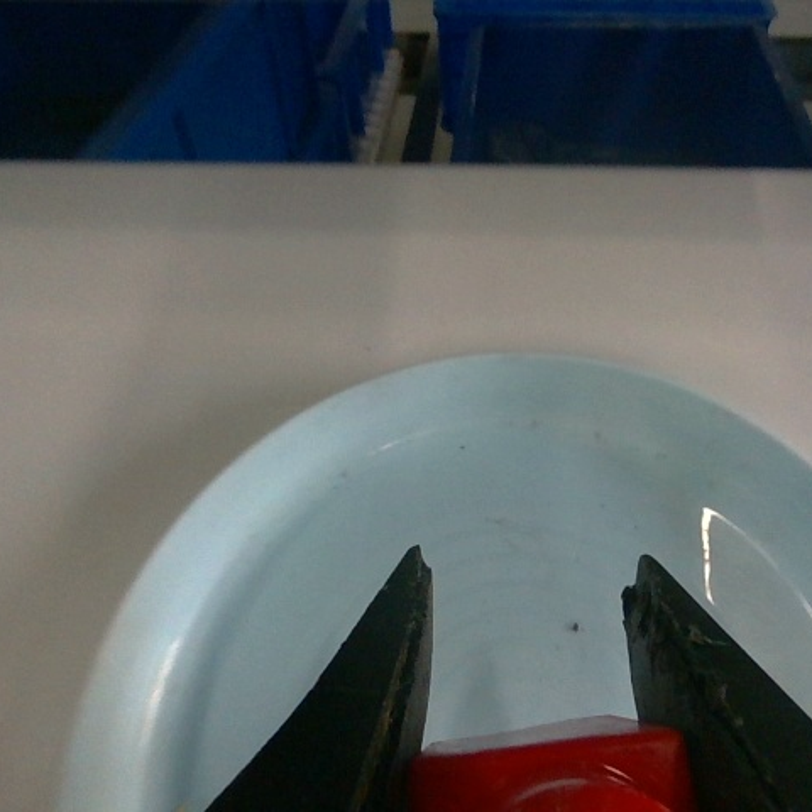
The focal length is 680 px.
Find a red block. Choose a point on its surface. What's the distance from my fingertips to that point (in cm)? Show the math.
Where the fingertips would meet: pixel (525, 572), depth ≈ 10.1 cm
Red block: pixel (555, 772), depth ≈ 7.0 cm
Ahead = object depth - fingertip depth = 7.0 - 10.1 = -3.1 cm
Right of the fingertips ≈ 0.0 cm
Down from the fingertips ≈ 1.4 cm
Distance = √(ahead² + right² + down²) = √((-3.1)² + 0.0² + 1.4²) = 3.4 cm
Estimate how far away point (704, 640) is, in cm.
7.8
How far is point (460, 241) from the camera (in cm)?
23.8
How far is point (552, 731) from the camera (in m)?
0.079
